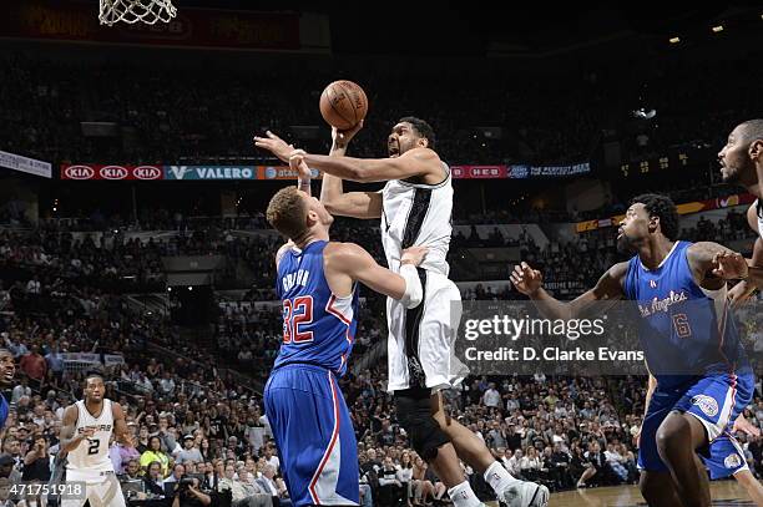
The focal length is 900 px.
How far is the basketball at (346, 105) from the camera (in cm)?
557.0
